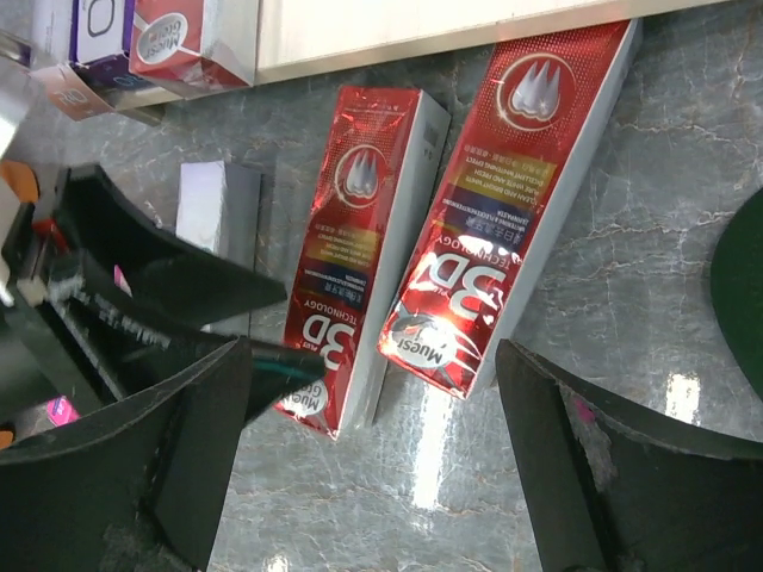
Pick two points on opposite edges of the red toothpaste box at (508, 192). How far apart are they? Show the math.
Actual span ≈ 6.1 cm
Endpoints: (447, 167), (565, 216)
Apparent span = √((565 − 447)² + (216 − 167)²) = 128 px
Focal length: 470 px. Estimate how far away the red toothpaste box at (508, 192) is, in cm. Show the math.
Distance from the camera = focal length × actual span / apparent span = 470 × 6.1 / 128 = 22.4 cm
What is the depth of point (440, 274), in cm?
23.3
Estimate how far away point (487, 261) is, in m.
0.223
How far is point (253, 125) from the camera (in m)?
0.349
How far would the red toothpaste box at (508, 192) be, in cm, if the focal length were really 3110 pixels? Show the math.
Distance from the camera = focal length × actual span / apparent span = 3110 × 6.1 / 128 = 148.2 cm
